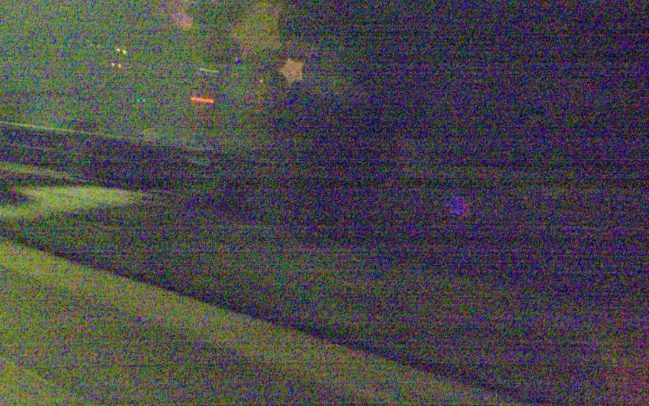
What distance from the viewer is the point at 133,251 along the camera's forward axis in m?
7.11

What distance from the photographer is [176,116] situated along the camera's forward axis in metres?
13.1

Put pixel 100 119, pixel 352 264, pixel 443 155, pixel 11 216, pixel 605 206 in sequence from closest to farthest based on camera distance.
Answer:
pixel 352 264 < pixel 11 216 < pixel 443 155 < pixel 605 206 < pixel 100 119

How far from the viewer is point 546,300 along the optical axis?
6556mm

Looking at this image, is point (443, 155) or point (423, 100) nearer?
point (443, 155)

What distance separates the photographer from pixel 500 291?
6716 mm

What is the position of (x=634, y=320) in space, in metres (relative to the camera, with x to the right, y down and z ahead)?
(2.59, 0.94, 5.91)

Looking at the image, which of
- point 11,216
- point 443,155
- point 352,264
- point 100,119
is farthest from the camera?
point 100,119

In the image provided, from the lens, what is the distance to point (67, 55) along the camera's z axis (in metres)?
13.5

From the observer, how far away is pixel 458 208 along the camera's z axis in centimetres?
1206

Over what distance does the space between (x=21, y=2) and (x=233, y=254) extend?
942cm

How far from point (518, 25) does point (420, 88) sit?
194cm

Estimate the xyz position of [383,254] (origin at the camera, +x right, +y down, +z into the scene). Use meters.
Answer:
(0.70, 0.57, 8.33)

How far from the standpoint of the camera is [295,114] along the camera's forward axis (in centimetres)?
880

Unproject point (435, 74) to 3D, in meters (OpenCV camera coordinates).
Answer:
(1.94, -2.15, 12.08)

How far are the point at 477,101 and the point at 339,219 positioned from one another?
8.92 feet

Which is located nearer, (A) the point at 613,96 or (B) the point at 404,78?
(B) the point at 404,78

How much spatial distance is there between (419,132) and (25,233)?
22.8 feet

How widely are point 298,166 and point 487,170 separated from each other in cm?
291

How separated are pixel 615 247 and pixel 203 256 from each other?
24.5 ft

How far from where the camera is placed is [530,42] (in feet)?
38.4

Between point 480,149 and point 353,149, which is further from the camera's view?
point 480,149

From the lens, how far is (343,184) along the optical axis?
336 inches
